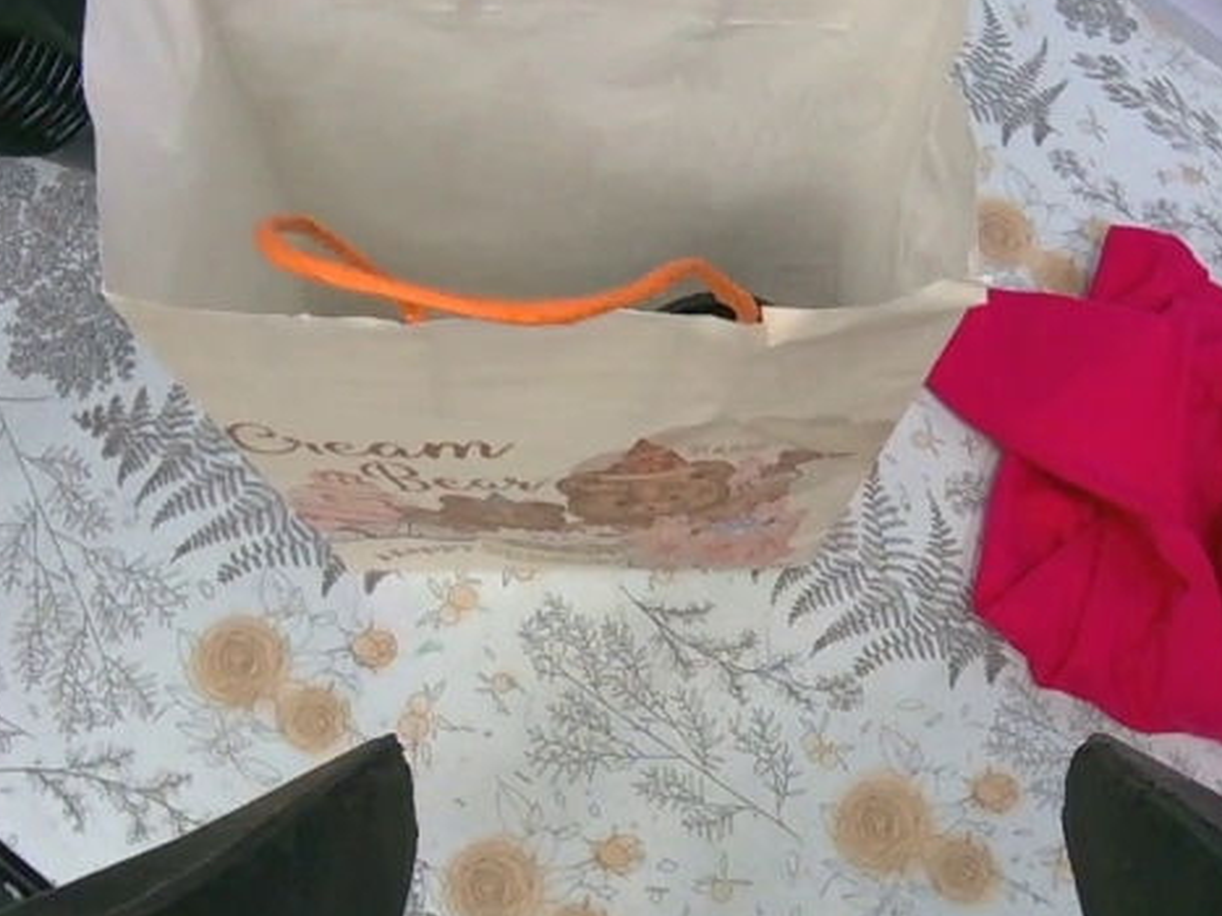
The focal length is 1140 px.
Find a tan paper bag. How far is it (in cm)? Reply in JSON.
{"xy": [542, 134], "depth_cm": 37.9}
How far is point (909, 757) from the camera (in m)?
0.52
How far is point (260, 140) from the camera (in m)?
0.35
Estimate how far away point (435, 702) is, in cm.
49.6
